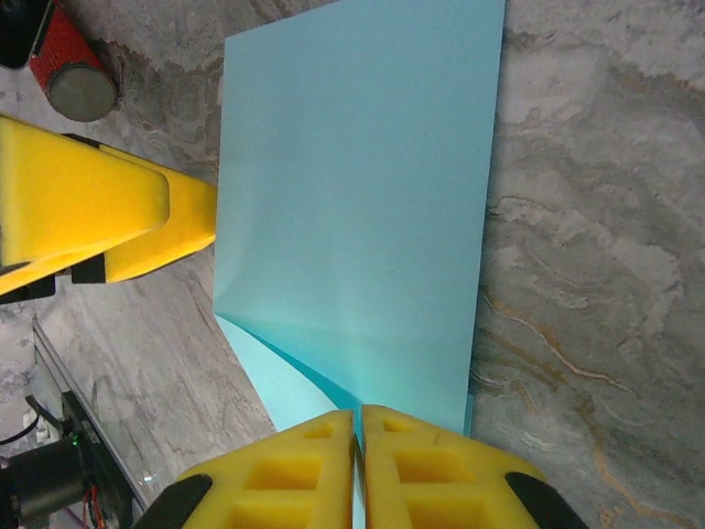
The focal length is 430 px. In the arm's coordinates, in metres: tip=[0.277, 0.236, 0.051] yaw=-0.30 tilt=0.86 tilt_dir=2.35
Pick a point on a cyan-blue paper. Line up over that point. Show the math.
Cyan-blue paper: at (358, 101)
Where the gripper would land: (442, 389)
Gap right in the image ≈ -0.027 m
Gap up in the image ≈ 0.081 m
Image right, in the arm's axes = (cos(yaw), sin(yaw)) = (cos(-0.30), sin(-0.30)) = (0.955, -0.296)
Image up, in the arm's axes = (-sin(yaw), cos(yaw)) = (0.296, 0.955)
Move = gap right × image right + gap up × image up = -0.027 × (0.955, -0.296) + 0.081 × (0.296, 0.955) = (-0.002, 0.085) m
Target = tip + move = (0.277, 0.236) + (-0.002, 0.085) = (0.275, 0.321) m
Length of the move = √((-0.002)² + 0.085²) = 0.085 m
Lined up before moving (within 0.02 m)? 0.085 ≥ 0.02, so no
